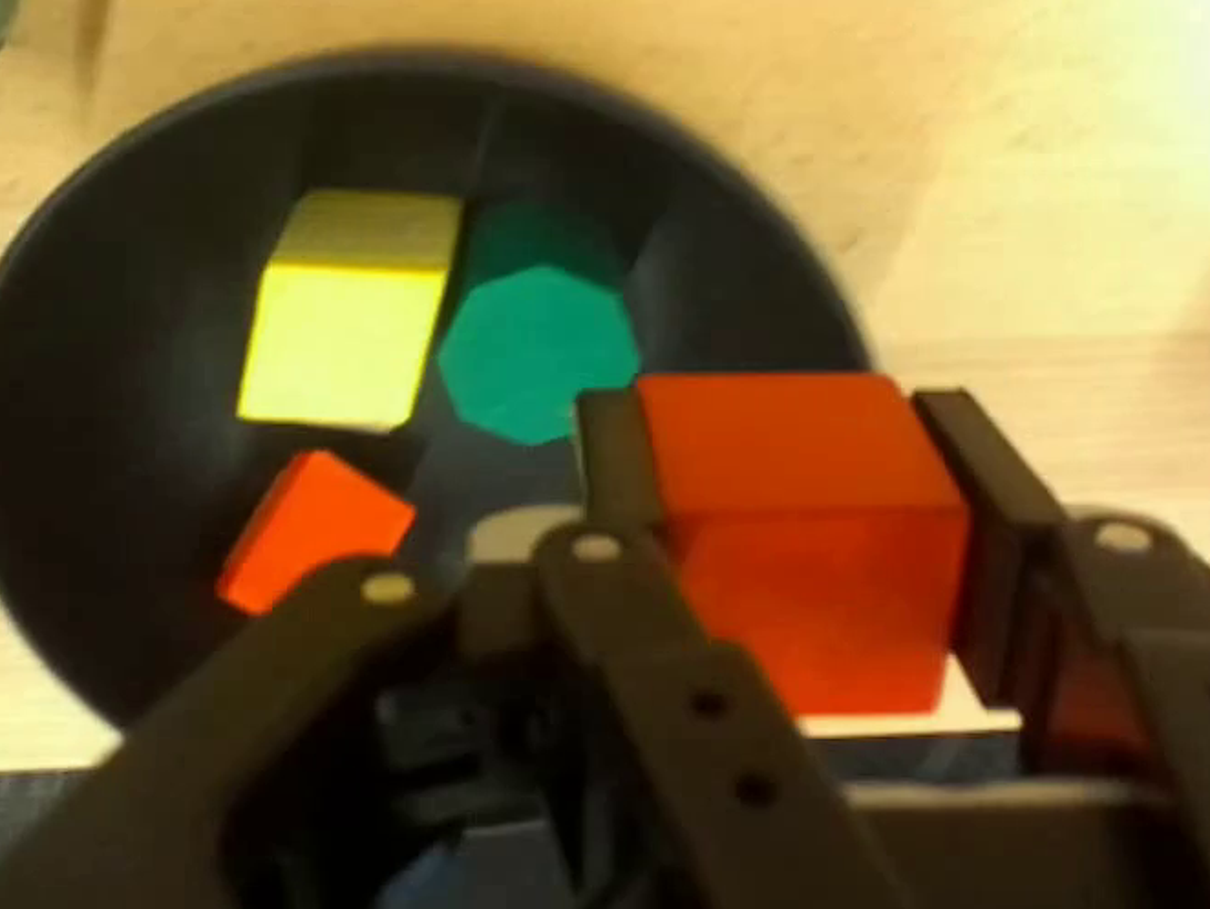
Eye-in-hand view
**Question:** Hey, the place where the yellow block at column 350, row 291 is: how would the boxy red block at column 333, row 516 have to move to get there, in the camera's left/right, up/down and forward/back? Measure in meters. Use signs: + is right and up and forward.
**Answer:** (0.011, 0.045, -0.044)

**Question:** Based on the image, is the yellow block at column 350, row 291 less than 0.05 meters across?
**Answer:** Yes.

